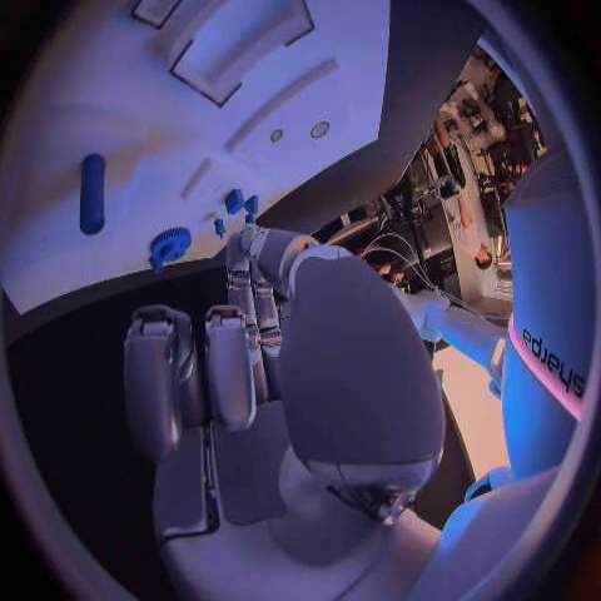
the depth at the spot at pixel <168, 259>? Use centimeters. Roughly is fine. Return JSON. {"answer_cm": 21}
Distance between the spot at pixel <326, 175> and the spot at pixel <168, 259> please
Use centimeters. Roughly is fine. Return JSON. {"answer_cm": 28}
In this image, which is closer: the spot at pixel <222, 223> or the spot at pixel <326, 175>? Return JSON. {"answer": "spot at pixel <222, 223>"}
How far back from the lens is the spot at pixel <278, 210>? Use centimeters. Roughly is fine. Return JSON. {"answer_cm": 33}
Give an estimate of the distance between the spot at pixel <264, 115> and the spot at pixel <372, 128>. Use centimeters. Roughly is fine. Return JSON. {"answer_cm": 16}
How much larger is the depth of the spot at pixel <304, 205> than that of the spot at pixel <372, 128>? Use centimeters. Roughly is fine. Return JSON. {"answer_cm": 20}
